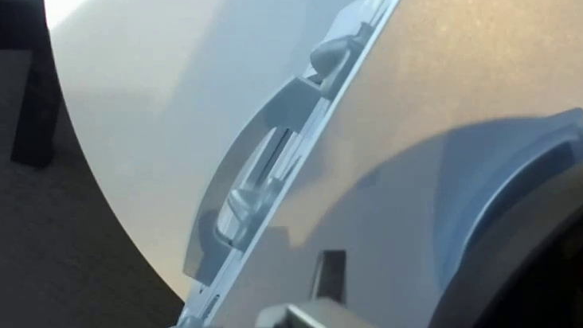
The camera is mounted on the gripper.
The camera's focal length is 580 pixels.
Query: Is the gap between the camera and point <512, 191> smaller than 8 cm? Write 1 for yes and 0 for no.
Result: 0
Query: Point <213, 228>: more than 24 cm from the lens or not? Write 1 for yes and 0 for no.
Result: 1
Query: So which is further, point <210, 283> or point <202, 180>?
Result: It would be point <202, 180>.
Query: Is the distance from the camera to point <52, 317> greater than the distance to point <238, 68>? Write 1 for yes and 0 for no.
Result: 1
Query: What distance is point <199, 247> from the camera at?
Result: Estimated at 32.4 cm.
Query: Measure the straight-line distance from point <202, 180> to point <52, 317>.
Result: Close to 105.1 cm.
